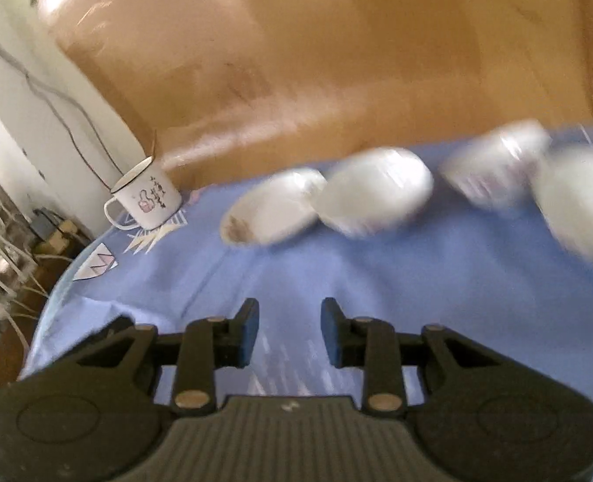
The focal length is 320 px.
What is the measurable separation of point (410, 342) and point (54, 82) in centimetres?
76.2

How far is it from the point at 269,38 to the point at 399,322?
0.36m

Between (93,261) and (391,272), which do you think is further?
(93,261)

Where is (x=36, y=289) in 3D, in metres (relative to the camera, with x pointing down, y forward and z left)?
(0.107, 0.505, 0.531)

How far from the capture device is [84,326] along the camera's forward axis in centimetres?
35.0

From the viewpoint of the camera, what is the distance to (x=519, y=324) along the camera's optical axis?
0.15 metres

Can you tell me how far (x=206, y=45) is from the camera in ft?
1.26

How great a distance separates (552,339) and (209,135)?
1.734 feet

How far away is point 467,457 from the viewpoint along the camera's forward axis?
0.127ft

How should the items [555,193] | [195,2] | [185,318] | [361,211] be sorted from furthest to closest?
[195,2], [185,318], [361,211], [555,193]

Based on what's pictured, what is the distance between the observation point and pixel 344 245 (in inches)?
10.45

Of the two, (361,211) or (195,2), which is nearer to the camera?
(361,211)

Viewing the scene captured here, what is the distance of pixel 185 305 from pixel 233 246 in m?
0.08

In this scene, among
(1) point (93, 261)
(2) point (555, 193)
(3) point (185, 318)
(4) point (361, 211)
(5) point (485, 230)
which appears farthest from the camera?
(1) point (93, 261)

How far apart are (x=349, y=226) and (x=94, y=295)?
0.37 m

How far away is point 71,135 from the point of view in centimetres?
55.7

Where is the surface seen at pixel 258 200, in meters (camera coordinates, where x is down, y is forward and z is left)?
(-0.046, 0.369, 0.043)

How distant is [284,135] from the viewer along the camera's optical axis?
44.5 cm

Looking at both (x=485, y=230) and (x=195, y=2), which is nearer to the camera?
(x=485, y=230)

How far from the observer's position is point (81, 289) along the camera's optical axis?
1.403 ft

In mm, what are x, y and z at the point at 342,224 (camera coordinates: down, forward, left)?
(-12, 238, -34)

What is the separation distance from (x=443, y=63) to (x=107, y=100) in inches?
22.89

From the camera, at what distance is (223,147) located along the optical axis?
50.8cm
